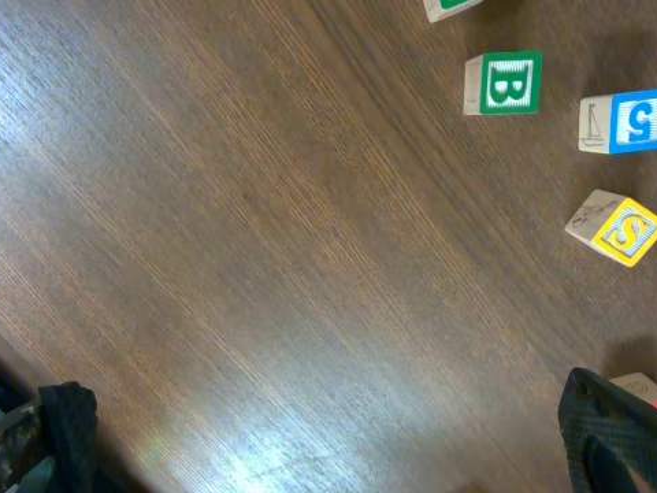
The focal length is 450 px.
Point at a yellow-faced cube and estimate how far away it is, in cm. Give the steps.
Pixel: (619, 228)
Endpoints: (599, 252), (633, 200)
Span in pixels = sqrt((633 - 599)^2 + (252 - 200)^2) = 62 px
Physical span ≈ 3.2 cm
Distance from the camera = focal length * physical span / span in pixels = 450 * 3.2 / 62 = 23.2 cm
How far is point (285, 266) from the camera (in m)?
0.292
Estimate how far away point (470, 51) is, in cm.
25.1
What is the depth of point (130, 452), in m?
0.338
